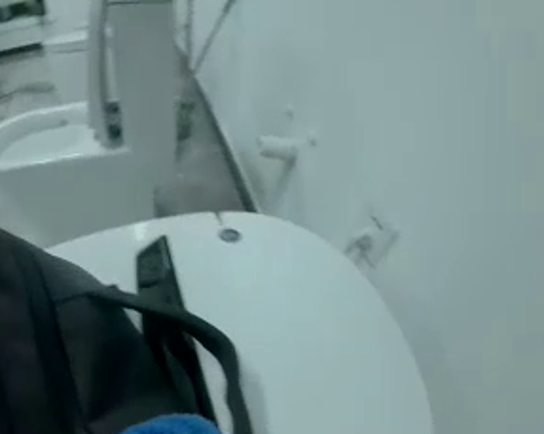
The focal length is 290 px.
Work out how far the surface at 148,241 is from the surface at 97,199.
53.7cm
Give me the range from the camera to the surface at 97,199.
69.6cm
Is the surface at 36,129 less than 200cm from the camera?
yes
